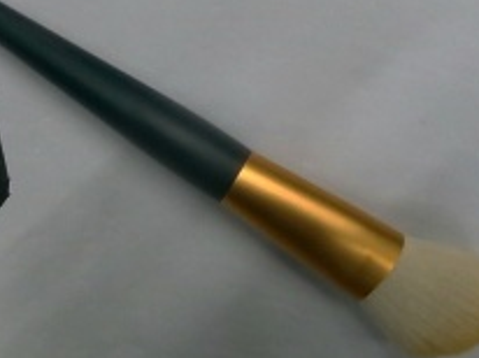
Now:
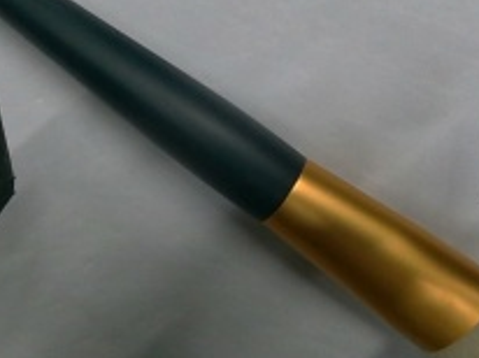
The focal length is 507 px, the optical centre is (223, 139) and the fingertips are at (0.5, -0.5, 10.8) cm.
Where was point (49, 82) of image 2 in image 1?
[55, 103]
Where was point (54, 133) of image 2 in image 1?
[60, 143]
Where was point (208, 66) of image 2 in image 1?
[176, 84]
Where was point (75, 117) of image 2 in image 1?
[74, 128]
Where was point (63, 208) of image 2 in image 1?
[69, 204]
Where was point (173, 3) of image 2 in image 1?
[147, 37]
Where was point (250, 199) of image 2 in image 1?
[208, 184]
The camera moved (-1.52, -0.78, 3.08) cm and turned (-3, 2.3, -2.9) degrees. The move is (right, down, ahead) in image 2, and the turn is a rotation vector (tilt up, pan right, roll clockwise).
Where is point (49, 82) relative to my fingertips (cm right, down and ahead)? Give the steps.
Match in image 1: (55, 103)
Lens distortion: small
Without the rotation = (55, 103) rotated by (3, -2.3, 2.9) degrees = (34, 66)
Parallax in y = 66 - 82 = -16 px
Pixels from centre = 66 - 139 = -73 px
Depth = (focal length · move down - pixels from centre · move ahead) / parallax = (507 · (-0.78) - (-73) · 3.08) / (-16) = (-395.46 - (-224.84)) / (-16) = -170.62 / (-16) = 10.7 cm
Right of the camera = (x - centre x) · depth / focal length = (49 - 223) · 10.7 / 507 = -3.7 cm
Down from the camera = (y - centre y) · depth / focal length = (82 - 139) · 10.7 / 507 = -1.2 cm
Offset = (right, down, depth) - fingertips = (-3.7, -1.2, 10.7) - (0.5, -0.5, 10.8) = (-4.2, -0.7, -0.1) cm
Between the fingers? maybe
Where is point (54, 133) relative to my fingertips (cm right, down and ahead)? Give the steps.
Match in image 1: (60, 143)
Lens distortion: small
Without the rotation = (60, 143) rotated by (3, -2.3, 2.9) degrees = (38, 107)
Parallax in y = 107 - 133 = -26 px
Pixels from centre = 107 - 139 = -32 px
Depth = (focal length · move down - pixels from centre · move ahead) / parallax = (507 · (-0.78) - (-32) · 3.08) / (-26) = (-395.46 - (-98.56)) / (-26) = -296.9 / (-26) = 11.4 cm
Right of the camera = (x - centre x) · depth / focal length = (54 - 223) · 11.4 / 507 = -3.8 cm
Down from the camera = (y - centre y) · depth / focal length = (133 - 139) · 11.4 / 507 = -0.1 cm
Offset = (right, down, depth) - fingertips = (-3.8, -0.1, 11.4) - (0.5, -0.5, 10.8) = (-4.3, 0.4, 0.6) cm
Between the fingers? maybe
